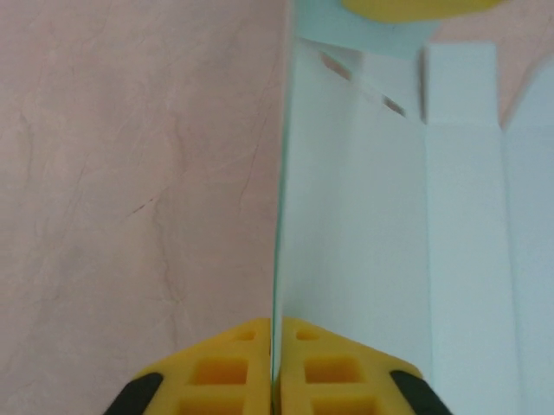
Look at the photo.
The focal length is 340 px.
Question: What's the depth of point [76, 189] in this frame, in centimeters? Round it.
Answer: Approximately 25 cm.

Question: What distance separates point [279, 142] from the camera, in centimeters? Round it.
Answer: Approximately 21 cm.

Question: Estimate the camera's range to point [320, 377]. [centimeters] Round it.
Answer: Approximately 7 cm.

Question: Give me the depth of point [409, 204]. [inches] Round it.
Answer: Approximately 7 in.

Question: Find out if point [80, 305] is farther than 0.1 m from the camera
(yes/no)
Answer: Yes.

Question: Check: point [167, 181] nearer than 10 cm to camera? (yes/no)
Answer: No.

